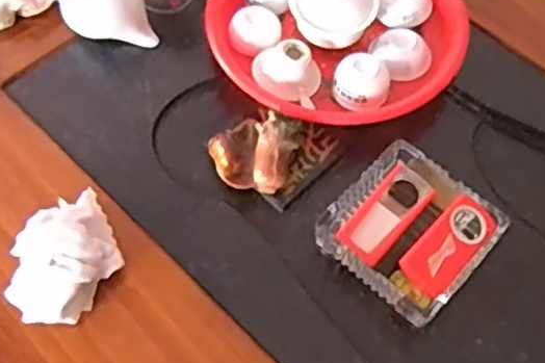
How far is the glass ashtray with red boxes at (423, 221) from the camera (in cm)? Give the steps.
Edge pixels: (349, 186), (467, 279)
Real size ≈ 12.8 cm
Apparent size = √((467 − 349)² + (279 − 186)²) = 150 px
Focal length ≈ 700 px
Depth = focal length × real size ÷ apparent size = 700 × 12.8 ÷ 150 = 59.7 cm
